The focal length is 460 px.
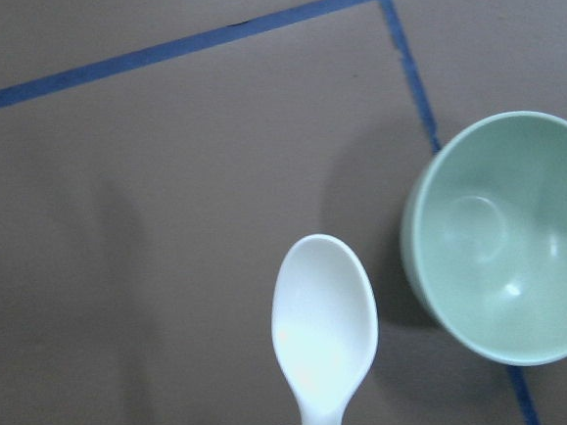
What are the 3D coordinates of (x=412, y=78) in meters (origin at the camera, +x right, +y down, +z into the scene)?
(0.084, -0.087, 0.296)

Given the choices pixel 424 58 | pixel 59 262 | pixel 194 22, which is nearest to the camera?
pixel 59 262

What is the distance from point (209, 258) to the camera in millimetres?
264

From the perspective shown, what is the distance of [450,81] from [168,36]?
0.182 m

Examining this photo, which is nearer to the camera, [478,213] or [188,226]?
[188,226]

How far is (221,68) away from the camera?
10.82 inches

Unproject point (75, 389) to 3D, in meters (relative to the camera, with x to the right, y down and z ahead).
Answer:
(-0.112, 0.095, 0.246)

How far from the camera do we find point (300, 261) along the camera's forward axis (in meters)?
0.169

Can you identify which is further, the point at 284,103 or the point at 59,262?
the point at 284,103

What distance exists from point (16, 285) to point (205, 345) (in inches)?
4.19

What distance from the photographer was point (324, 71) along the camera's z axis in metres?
0.286

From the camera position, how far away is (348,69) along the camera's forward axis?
28.9 cm

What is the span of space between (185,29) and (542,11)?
0.247 meters

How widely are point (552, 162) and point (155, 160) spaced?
231 millimetres

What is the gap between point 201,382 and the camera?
25.7 cm

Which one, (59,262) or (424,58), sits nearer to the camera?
(59,262)

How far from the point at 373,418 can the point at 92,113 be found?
0.795ft

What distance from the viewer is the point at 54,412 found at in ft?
0.799

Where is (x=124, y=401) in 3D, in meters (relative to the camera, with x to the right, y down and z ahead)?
(-0.087, 0.104, 0.249)

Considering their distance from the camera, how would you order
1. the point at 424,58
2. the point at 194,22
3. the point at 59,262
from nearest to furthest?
the point at 59,262 → the point at 194,22 → the point at 424,58

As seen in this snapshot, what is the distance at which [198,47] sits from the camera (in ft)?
0.896

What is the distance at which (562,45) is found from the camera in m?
0.318

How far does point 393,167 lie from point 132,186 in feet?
0.520
